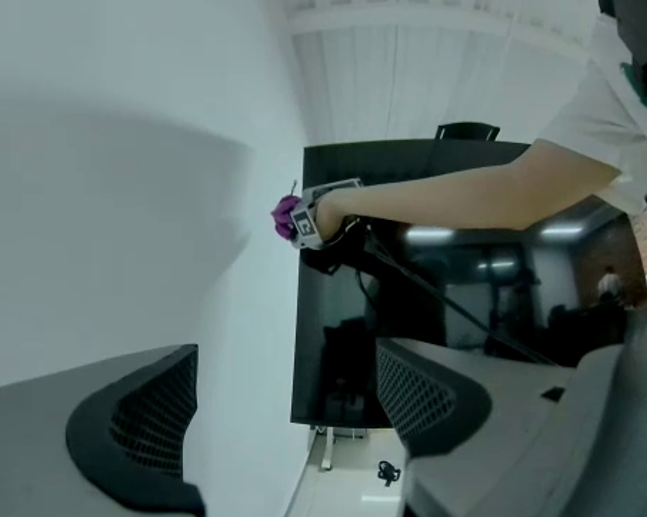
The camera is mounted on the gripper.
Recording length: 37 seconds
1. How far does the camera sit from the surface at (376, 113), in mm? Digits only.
1644
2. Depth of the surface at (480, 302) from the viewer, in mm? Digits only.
403
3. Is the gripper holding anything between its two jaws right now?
No, the gap between its two jaws looks empty.
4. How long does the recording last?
37 seconds
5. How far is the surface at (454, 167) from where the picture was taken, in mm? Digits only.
510
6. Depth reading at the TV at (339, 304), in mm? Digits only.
430
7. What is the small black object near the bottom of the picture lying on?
It is lying on the pale, shiny floor.
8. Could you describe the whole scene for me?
A gripper with dark, ribbed pads reaches into a bright room with a plain white wall. Beyond it is a large, glossy black screen full of reflections, and a person's arm stretches across it with a grey device at the hand and something purple at the end. A pale floor shows at the bottom.
